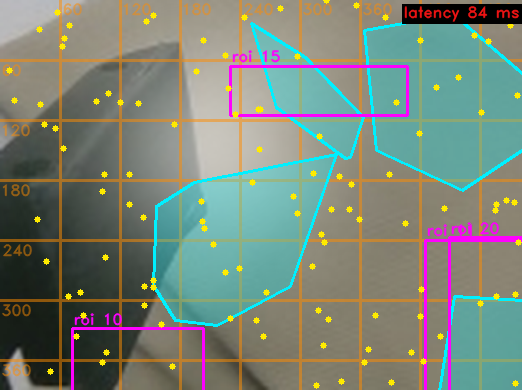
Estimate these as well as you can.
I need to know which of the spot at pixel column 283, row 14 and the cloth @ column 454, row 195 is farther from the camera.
The spot at pixel column 283, row 14
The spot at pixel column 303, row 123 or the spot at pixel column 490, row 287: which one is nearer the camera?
The spot at pixel column 490, row 287
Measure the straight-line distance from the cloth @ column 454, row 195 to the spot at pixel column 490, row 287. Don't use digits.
Two centimetres
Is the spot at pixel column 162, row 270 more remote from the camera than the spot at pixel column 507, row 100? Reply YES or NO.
NO
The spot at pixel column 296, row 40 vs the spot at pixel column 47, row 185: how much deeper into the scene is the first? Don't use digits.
Ten centimetres
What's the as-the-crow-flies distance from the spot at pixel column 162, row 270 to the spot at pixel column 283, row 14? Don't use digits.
Nine centimetres
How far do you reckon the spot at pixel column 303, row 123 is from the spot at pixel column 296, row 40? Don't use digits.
Two centimetres
